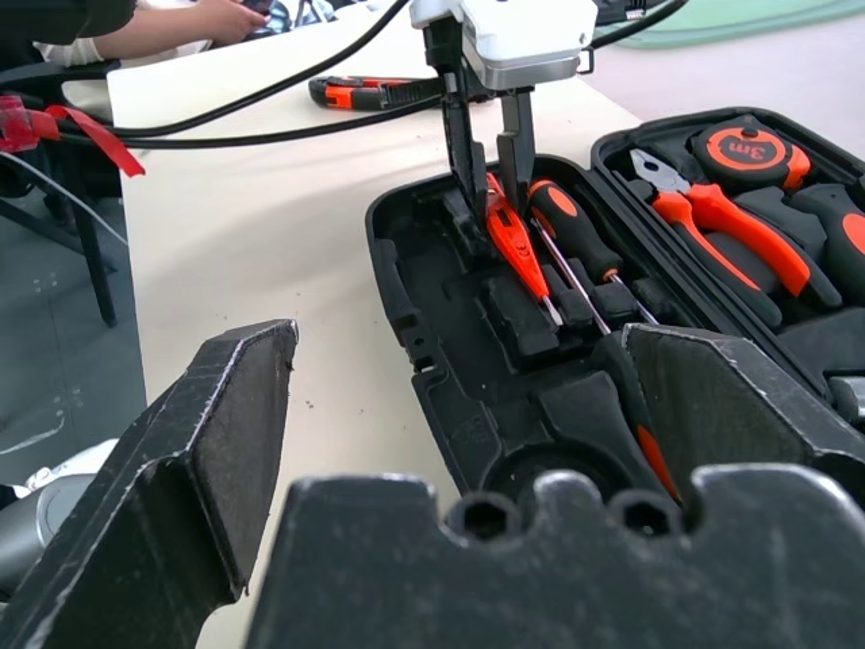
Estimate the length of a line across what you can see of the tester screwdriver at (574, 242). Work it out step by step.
True size ≈ 2.2 cm
Endpoints: (563, 252), (594, 227)
Apparent size = √((594 - 563)² + (252 - 227)²) = 40 px
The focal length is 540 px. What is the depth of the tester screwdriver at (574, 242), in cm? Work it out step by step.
Distance from the camera = focal length · true size / apparent size = 540 · 2.2 / 40 = 29.7 cm
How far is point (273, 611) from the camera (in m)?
0.042
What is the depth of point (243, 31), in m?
0.878
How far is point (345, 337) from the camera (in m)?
0.289
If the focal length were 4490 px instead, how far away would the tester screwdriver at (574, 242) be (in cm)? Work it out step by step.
Distance from the camera = focal length · true size / apparent size = 4490 · 2.2 / 40 = 246.9 cm
